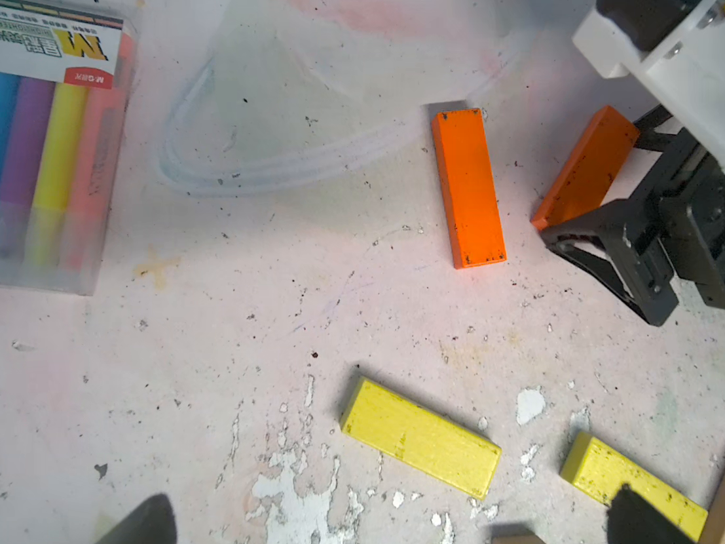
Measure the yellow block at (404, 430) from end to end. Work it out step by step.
True size ≈ 9.0 cm
Edges: (349, 403), (493, 475)
Size in the image = √((493 − 349)² + (475 − 403)²) = 161 px
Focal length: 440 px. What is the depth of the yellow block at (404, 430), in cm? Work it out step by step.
Depth = focal length × true size / size in the image = 440 × 9.0 / 161 = 24.6 cm
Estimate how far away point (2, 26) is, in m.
0.225
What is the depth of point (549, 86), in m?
0.295
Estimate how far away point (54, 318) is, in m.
0.230
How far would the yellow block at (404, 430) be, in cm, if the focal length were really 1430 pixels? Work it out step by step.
Depth = focal length × true size / size in the image = 1430 × 9.0 / 161 = 79.9 cm
